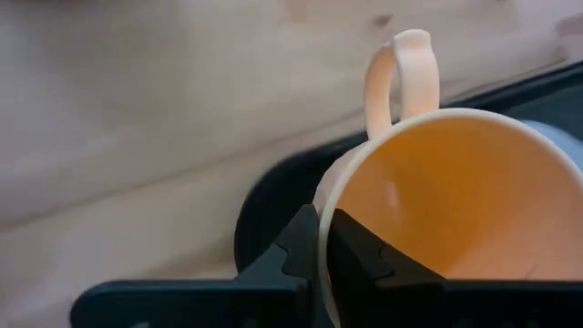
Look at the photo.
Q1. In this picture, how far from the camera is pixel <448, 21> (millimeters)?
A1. Approx. 285 mm

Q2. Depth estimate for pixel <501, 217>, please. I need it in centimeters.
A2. Approx. 12 cm

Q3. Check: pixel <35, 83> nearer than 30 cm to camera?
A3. Yep

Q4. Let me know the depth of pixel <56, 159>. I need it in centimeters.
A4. Approx. 19 cm

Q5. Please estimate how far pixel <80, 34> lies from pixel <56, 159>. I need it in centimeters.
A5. Approx. 9 cm

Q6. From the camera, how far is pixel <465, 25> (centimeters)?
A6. Approx. 29 cm

